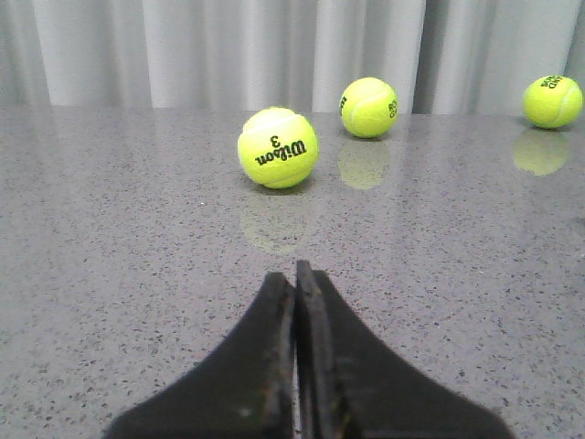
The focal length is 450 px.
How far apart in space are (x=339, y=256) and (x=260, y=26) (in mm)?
407

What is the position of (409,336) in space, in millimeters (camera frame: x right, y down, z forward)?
(57, 67, 222)

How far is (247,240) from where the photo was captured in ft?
0.997

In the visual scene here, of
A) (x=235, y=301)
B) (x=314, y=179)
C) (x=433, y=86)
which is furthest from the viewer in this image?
(x=433, y=86)

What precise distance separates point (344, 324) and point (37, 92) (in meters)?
0.696

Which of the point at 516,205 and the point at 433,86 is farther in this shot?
the point at 433,86

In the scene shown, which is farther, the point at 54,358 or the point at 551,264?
the point at 551,264

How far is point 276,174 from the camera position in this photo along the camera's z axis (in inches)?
14.17

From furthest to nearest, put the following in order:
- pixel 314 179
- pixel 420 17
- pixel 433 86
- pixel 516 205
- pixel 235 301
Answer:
pixel 433 86
pixel 420 17
pixel 314 179
pixel 516 205
pixel 235 301

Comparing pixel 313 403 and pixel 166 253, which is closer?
pixel 313 403

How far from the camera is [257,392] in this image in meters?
0.065

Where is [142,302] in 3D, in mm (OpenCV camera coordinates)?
(-82, 56, 244)

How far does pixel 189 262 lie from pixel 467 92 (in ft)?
1.716

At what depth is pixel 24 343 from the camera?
8.47 inches

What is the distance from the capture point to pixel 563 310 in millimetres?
242

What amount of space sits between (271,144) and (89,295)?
6.69 inches

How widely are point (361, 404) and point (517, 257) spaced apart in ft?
0.867

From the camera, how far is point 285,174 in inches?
14.20

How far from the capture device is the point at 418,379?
7.0cm

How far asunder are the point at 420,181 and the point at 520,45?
35.5 cm

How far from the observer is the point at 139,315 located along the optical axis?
9.21 inches

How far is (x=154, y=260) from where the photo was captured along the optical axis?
0.281m

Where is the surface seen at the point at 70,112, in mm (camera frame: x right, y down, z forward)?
(-302, -118, 612)
